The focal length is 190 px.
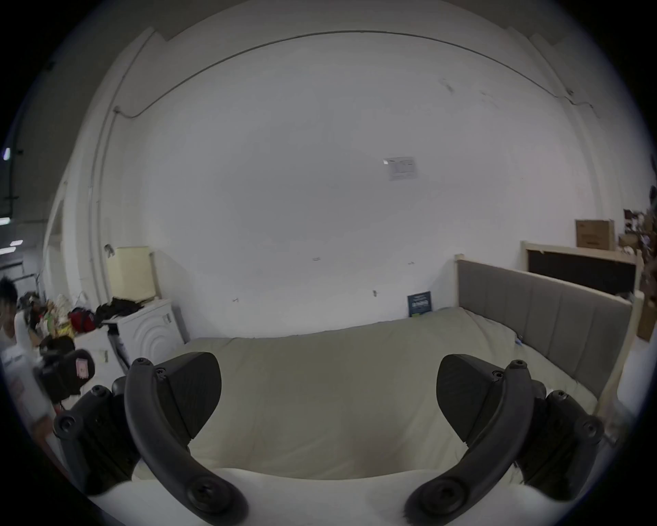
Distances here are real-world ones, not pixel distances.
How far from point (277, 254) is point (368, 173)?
806 mm

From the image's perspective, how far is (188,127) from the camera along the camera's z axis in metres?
1.171

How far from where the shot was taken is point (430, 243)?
3.947 feet

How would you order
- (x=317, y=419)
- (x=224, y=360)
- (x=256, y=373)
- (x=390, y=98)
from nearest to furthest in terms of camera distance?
(x=317, y=419) → (x=256, y=373) → (x=224, y=360) → (x=390, y=98)

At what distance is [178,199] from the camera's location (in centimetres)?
124.8

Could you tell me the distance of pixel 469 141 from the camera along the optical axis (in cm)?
108.5

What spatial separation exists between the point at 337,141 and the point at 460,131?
103.0 cm

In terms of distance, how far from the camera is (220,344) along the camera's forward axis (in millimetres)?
1135

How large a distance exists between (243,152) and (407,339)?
161.5 cm

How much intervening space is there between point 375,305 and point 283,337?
649mm

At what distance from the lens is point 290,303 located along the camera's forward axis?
1.284 meters

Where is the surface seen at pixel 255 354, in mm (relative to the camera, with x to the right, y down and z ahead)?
(-418, 525, 985)

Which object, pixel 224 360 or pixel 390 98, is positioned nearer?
pixel 224 360

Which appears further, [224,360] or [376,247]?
[376,247]

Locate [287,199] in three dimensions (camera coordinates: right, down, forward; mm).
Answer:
(-272, -419, 1218)

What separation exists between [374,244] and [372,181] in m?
0.417

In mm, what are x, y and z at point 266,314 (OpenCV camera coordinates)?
(-442, 363, 1300)

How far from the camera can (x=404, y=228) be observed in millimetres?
1205

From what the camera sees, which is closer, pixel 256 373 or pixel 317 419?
pixel 317 419

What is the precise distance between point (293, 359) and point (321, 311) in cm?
42.7

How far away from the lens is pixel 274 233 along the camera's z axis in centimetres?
124.4

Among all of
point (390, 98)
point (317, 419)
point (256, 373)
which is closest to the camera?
point (317, 419)

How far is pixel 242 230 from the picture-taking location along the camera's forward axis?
1253 mm
